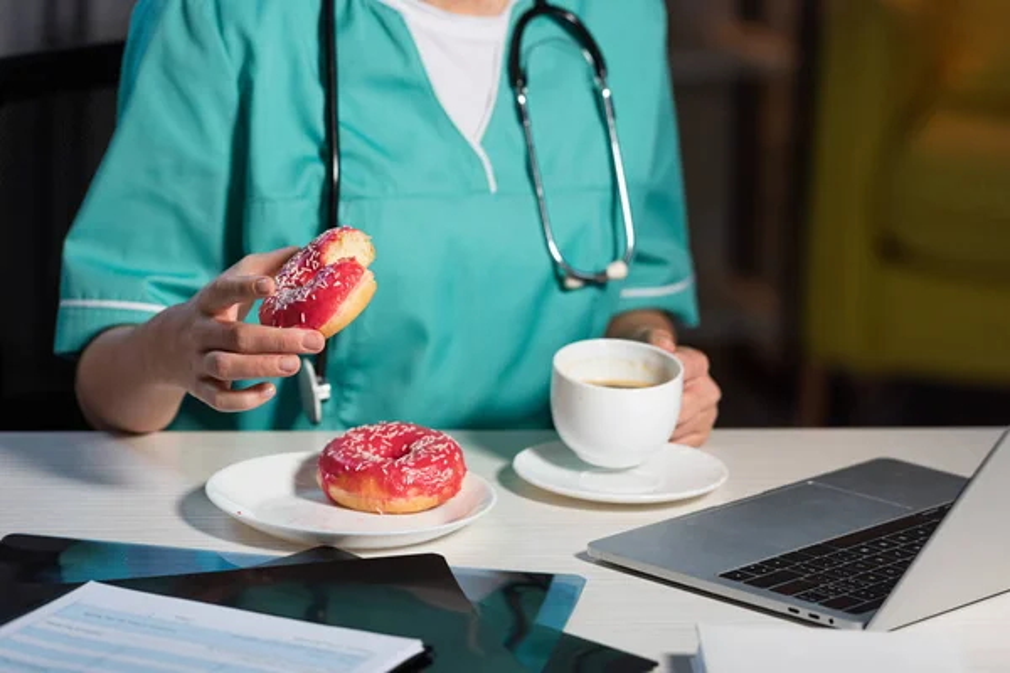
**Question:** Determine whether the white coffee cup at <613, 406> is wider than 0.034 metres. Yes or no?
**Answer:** yes

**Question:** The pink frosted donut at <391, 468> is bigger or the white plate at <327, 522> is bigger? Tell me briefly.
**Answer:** The white plate.

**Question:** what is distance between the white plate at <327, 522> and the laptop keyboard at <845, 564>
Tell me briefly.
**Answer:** My estimate is 0.31 metres.

